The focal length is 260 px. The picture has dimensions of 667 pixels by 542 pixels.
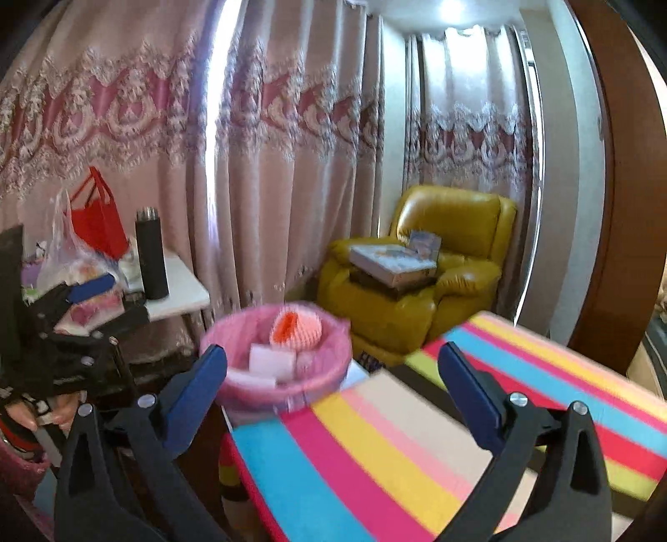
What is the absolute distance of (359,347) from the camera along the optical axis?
1.148 m

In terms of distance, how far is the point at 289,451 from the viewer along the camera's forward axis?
0.763ft

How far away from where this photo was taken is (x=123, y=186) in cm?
72.7

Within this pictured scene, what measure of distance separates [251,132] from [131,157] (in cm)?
52.7

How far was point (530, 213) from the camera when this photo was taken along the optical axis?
4.064 ft

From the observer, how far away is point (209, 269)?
987 mm

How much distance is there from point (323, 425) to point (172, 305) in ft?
1.415

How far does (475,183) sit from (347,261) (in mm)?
1117

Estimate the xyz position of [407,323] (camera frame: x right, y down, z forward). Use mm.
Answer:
(306, 202, 1008)

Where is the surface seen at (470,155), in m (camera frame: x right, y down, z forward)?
(0.984, -0.846, 1.511)

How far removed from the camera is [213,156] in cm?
86.1

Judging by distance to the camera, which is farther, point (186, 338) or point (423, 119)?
point (423, 119)

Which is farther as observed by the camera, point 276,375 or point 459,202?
point 459,202

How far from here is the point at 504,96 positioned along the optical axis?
1.129 metres

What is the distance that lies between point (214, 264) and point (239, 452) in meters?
0.915

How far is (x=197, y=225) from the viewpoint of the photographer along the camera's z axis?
0.912m

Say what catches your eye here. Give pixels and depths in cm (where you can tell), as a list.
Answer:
- clear plastic bag (70, 254)
- box (392, 261): 117.7 cm
- red bag (97, 217)
- black flask (151, 254): 46.8 cm

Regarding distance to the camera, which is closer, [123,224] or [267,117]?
[123,224]
